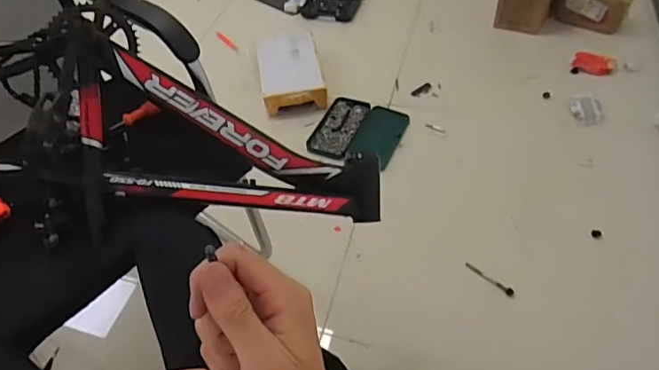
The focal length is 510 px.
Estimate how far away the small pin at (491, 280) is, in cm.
116.1
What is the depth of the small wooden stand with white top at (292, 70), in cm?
172.5
